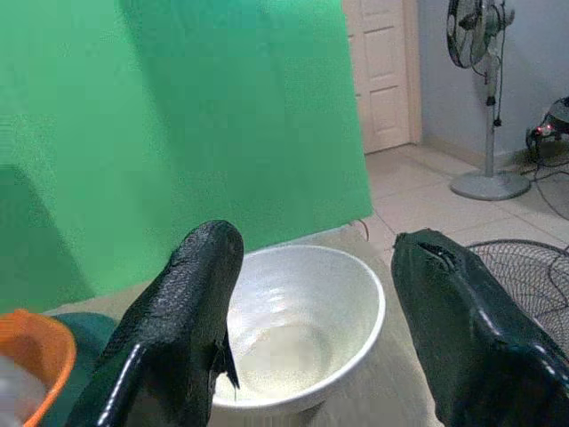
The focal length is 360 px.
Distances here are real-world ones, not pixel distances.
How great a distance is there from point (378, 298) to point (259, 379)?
108 mm

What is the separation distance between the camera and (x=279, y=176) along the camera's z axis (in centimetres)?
41.0

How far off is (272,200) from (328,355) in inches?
7.93

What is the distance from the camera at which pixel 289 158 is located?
0.40 m

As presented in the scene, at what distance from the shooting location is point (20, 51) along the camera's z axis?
12.65 inches

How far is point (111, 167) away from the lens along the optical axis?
0.37 meters

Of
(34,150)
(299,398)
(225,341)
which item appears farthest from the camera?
(34,150)

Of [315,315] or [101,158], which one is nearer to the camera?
[315,315]

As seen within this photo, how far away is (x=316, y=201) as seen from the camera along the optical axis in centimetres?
43.1

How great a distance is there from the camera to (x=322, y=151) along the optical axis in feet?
1.34

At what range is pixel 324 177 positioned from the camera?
1.379 feet

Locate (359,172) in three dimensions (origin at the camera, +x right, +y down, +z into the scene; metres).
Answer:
(0.084, -0.049, 0.428)

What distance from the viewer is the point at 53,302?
423mm

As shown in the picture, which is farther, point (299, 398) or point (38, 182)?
point (38, 182)

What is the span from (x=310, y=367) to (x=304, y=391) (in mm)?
69

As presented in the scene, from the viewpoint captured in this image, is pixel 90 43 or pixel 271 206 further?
pixel 271 206

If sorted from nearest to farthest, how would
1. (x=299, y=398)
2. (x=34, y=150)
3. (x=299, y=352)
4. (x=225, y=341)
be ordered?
(x=225, y=341) → (x=299, y=398) → (x=299, y=352) → (x=34, y=150)

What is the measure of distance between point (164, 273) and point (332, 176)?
36.4 cm

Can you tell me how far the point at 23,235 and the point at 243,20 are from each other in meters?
0.32

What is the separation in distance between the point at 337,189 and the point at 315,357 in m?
0.21

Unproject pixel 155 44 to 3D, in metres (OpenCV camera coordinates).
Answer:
(-0.124, -0.158, 0.336)

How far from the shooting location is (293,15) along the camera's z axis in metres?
0.34

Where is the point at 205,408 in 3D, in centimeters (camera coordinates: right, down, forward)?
(-1.6, 3.8, 7.1)
